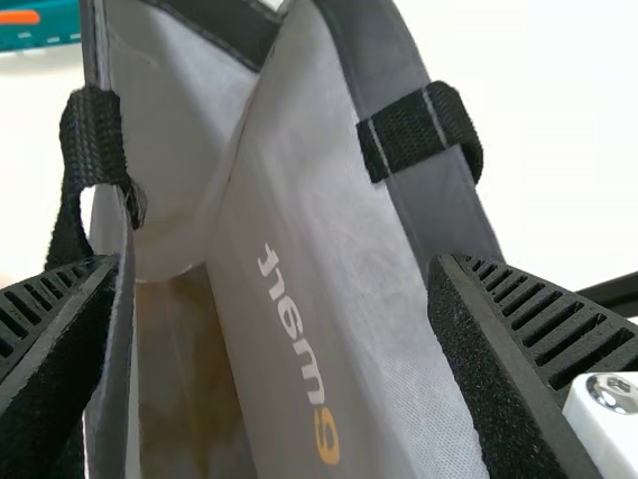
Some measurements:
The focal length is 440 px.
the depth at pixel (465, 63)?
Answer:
Around 50.5 centimeters
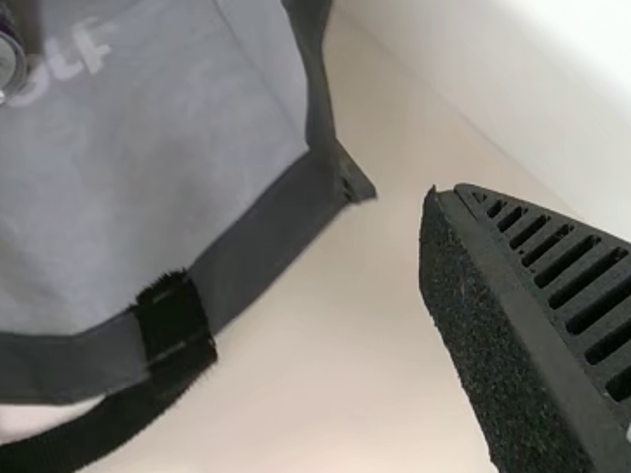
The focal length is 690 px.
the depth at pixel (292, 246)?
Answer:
Around 23.0 centimeters
